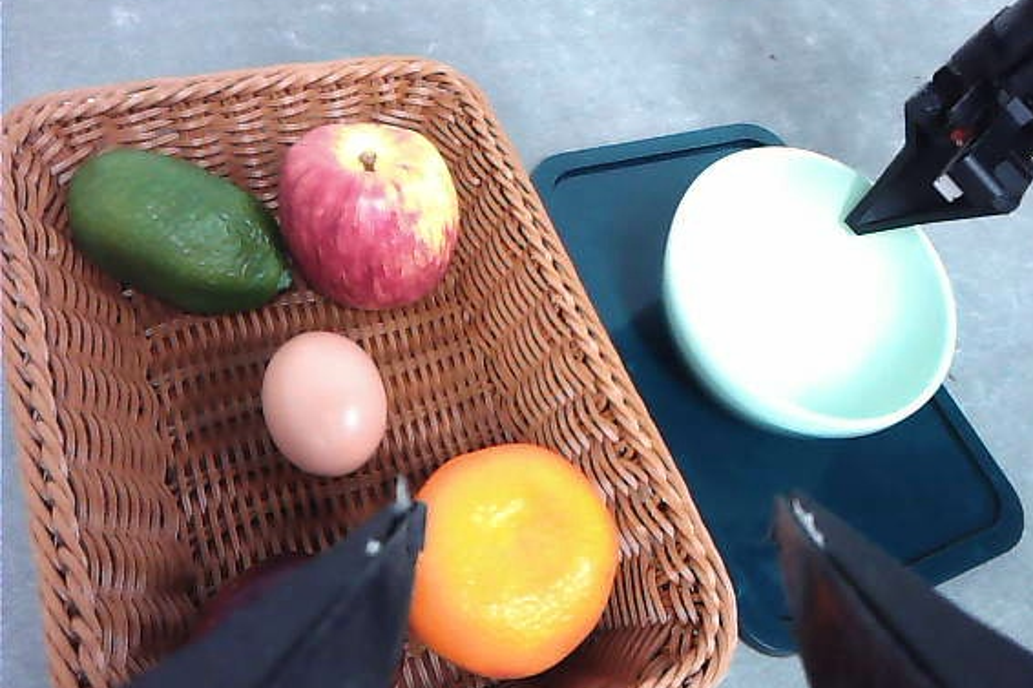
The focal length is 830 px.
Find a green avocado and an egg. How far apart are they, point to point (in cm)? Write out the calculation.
Green avocado: pixel (165, 223), depth: about 31.0 cm
Egg: pixel (322, 400), depth: about 30.1 cm
Gap in the image plane: about 8.9 cm
Depth gap = 31.0 - 30.1 = 0.9 cm
Straight-line distance = sqrt(gap in the image plane^2 + depth gap^2) = sqrt(8.9^2 + 0.9^2) = 8.9 cm
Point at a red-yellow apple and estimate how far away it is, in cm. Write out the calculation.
Pixel: (367, 190)
Edge pixels: (368, 125), (368, 307)
Size in pixels = 307 - 125 = 182 px
Physical size: about 7.5 cm
Depth = focal length * physical size / size in pixels = 830 * 7.5 / 182 = 34.2 cm
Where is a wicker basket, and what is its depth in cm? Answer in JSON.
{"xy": [159, 488], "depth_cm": 30.5}
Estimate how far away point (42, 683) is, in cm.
27.8
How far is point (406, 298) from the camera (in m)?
0.347
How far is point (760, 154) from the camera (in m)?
0.408
